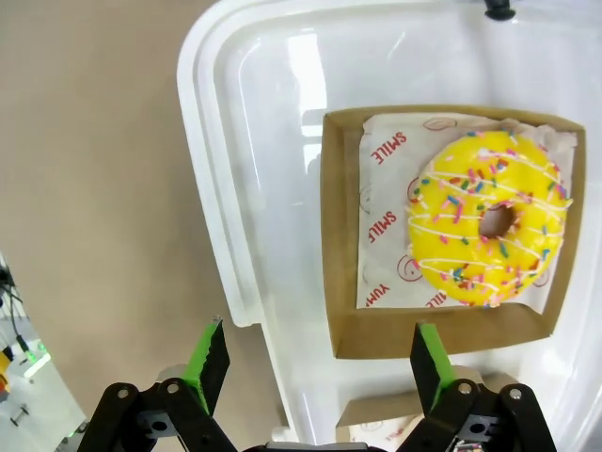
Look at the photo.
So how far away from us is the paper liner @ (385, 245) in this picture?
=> Approximately 188 millimeters.
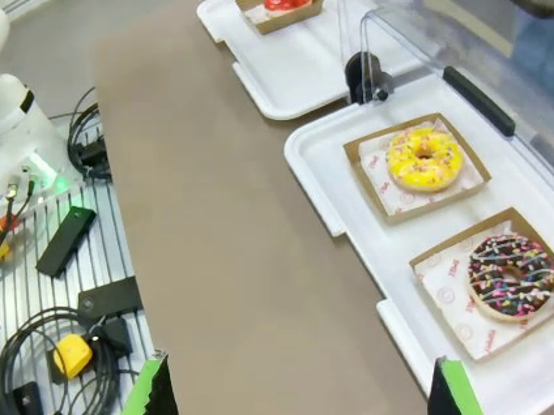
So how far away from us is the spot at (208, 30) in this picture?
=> Approximately 859 millimeters.
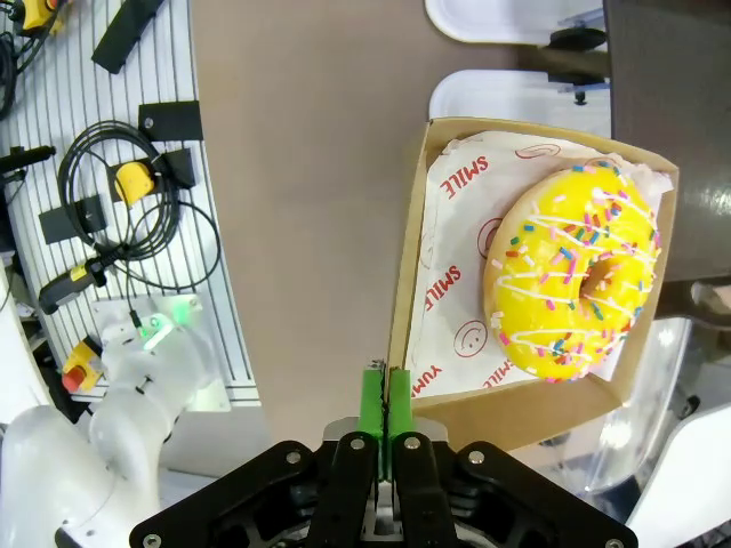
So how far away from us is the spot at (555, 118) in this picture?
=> Approximately 391 millimeters.
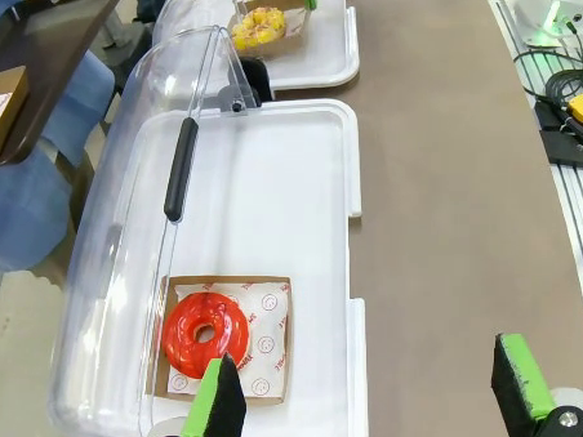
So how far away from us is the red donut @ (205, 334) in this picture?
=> Approximately 468 millimeters.
